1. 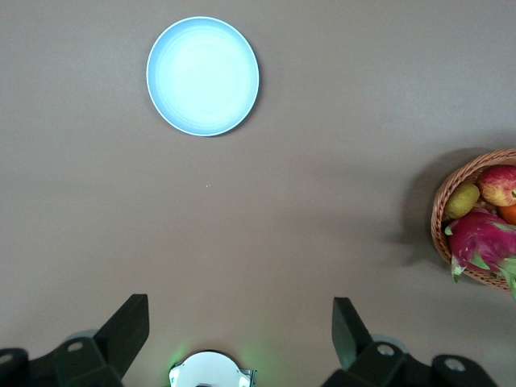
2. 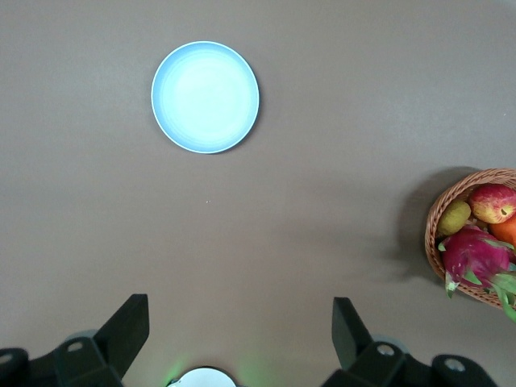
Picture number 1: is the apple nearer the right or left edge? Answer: right
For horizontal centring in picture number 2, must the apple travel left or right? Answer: left
